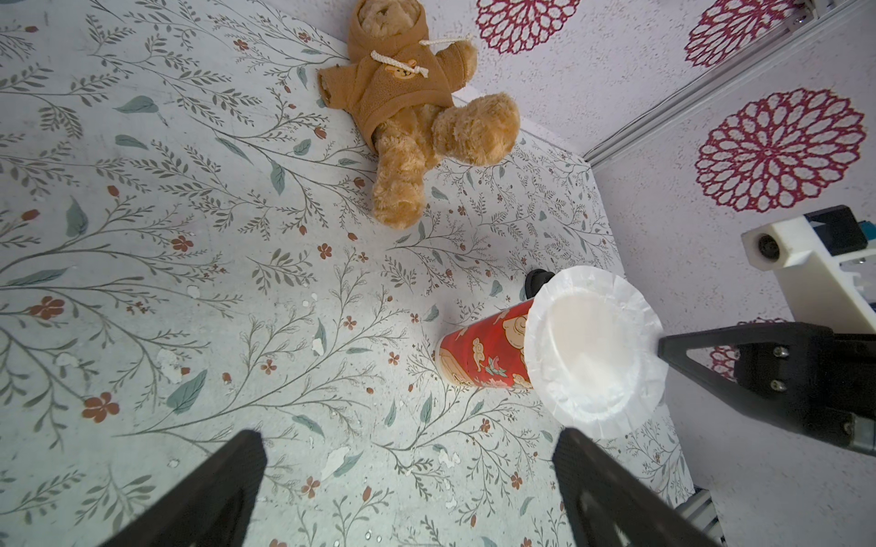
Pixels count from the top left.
claw alignment to the brown plush toy @ 393,90 (cm): 3 left; 10 up
the brown plush toy @ 393,90 axial distance ahead of gripper (cm): 35
